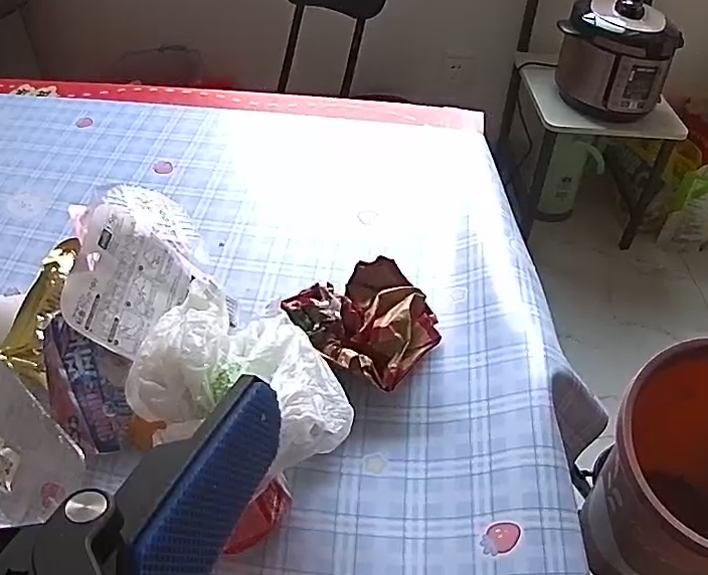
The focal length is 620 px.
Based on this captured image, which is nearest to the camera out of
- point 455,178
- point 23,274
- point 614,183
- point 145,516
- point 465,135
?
point 145,516

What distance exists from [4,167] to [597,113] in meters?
1.272

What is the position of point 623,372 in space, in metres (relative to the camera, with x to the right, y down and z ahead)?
(0.642, 0.221, 1.401)

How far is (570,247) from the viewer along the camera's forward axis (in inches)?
66.54

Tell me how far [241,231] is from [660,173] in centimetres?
127.3

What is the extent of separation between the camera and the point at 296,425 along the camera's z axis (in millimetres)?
390

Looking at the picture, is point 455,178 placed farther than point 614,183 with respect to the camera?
No

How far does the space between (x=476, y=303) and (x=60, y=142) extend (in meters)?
0.607

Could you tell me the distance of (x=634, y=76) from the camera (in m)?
1.244

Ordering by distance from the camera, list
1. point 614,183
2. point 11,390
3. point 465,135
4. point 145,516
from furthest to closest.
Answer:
point 614,183 → point 465,135 → point 11,390 → point 145,516

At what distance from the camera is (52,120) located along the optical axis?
820mm

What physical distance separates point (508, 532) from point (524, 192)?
138.0 centimetres

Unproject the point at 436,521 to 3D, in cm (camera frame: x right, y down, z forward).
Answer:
(5.4, 17.9, 44.7)

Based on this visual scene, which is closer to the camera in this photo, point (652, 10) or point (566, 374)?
point (566, 374)

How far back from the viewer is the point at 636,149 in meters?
1.636

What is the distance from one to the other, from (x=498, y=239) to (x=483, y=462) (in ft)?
0.846

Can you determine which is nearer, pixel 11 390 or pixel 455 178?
pixel 11 390

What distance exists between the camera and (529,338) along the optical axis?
20.62 inches

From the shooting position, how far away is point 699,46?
1.569 meters

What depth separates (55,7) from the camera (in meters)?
1.493

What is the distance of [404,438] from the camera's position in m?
0.502

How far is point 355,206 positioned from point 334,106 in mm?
212

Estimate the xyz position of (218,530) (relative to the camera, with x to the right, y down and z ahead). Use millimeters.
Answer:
(-26, 43, 104)
